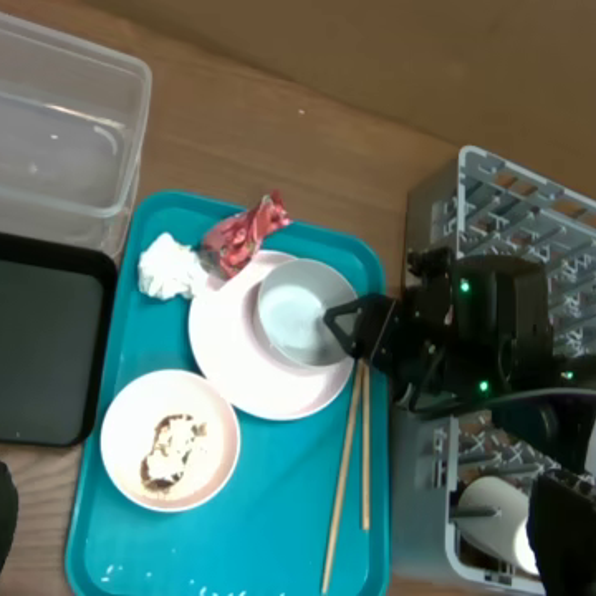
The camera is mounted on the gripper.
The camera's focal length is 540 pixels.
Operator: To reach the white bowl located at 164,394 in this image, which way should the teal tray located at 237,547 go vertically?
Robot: up
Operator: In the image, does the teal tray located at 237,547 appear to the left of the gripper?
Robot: Yes.
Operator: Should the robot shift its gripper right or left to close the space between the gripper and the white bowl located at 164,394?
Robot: left
